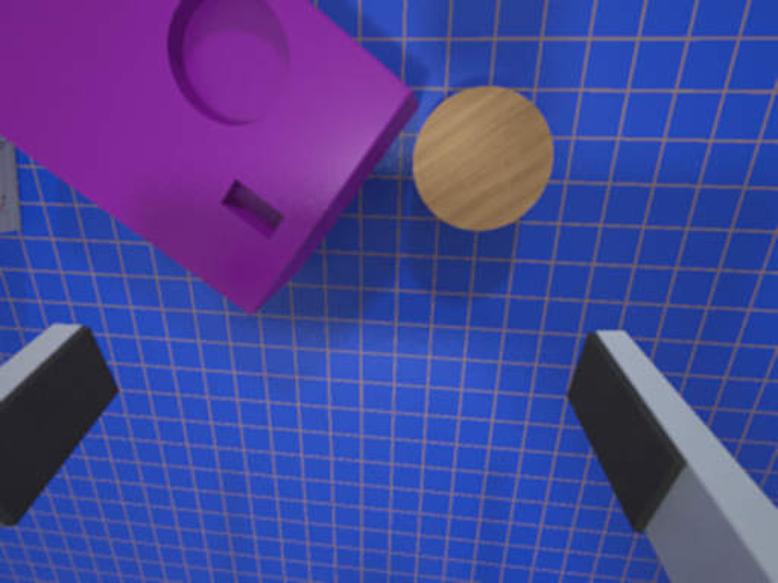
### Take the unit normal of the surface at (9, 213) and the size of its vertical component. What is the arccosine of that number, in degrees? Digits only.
90

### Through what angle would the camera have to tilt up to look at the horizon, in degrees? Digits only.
69

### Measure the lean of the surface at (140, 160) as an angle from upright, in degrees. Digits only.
90

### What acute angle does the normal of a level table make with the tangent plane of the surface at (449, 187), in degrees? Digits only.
90

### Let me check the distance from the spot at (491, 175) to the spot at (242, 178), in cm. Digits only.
7

